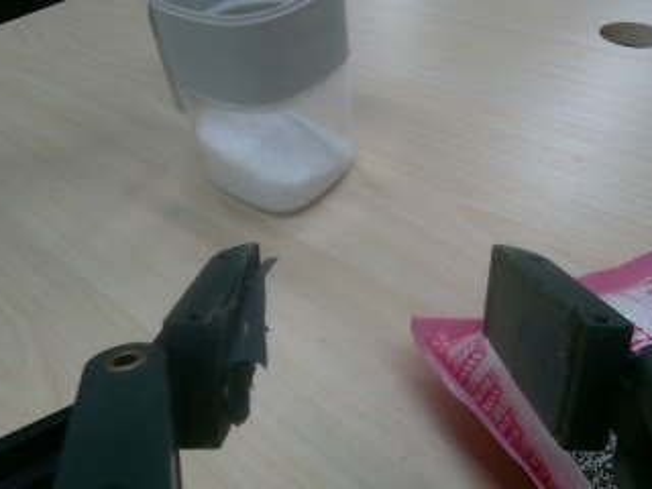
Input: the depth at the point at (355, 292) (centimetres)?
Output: About 20.6 cm.
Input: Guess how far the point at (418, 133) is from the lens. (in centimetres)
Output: About 28.4 cm.
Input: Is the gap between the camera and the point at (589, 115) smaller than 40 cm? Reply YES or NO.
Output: YES.
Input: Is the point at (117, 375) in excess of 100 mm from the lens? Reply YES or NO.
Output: NO.
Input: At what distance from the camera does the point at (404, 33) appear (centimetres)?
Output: About 38.6 cm.
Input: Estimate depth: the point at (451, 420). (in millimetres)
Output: About 163 mm.
